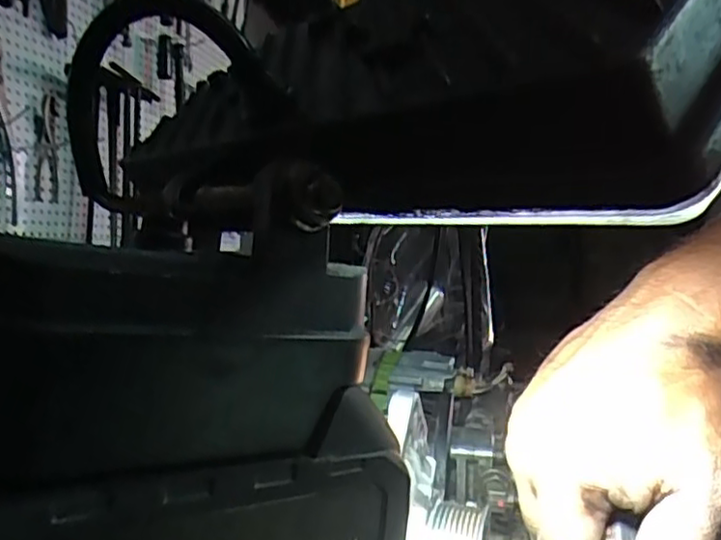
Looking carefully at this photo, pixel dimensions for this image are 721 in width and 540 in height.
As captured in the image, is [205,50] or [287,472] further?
[205,50]

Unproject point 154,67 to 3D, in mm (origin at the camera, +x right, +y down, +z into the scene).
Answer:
(-379, -373, 1217)

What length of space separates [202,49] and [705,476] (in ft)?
4.212

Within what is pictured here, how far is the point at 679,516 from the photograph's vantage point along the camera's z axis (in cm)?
25.3

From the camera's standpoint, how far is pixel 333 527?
154 millimetres

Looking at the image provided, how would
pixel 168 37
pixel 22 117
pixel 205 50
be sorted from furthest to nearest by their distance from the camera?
pixel 205 50
pixel 168 37
pixel 22 117

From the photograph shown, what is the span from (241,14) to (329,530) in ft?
5.582

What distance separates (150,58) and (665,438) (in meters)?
1.167

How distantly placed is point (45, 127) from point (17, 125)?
4.8 cm

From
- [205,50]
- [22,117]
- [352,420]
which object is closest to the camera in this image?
[352,420]

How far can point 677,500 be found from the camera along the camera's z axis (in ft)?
0.840

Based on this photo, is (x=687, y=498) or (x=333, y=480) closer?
(x=333, y=480)

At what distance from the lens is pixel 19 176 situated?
90.3 cm

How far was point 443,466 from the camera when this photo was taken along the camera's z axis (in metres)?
0.600

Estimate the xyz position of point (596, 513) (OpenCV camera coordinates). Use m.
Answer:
(0.097, 0.099, 0.269)

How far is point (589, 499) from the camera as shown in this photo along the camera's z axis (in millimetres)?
266

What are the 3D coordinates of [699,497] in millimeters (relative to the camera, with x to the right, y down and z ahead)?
(130, 87, 253)

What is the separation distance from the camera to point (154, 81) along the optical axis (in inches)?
48.29

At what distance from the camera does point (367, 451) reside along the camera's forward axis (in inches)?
6.28

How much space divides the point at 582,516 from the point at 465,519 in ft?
0.591

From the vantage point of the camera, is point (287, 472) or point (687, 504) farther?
point (687, 504)

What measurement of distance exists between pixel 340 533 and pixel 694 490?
16.8cm

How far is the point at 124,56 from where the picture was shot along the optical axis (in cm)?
114.5
